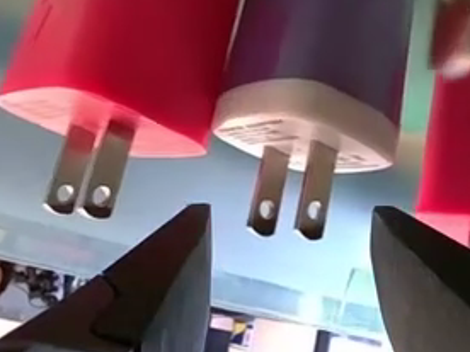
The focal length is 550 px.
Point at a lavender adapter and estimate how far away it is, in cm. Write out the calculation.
Location: (322, 55)
Endpoints: (223, 77), (402, 98)
Size in pixels = √((402 − 223)² + (98 − 77)²) = 180 px
Real size ≈ 3.4 cm
Depth = focal length × real size ÷ size in pixels = 550 × 3.4 ÷ 180 = 10.4 cm
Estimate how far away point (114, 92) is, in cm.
9.1
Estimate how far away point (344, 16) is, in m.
0.098
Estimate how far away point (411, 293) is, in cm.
8.4
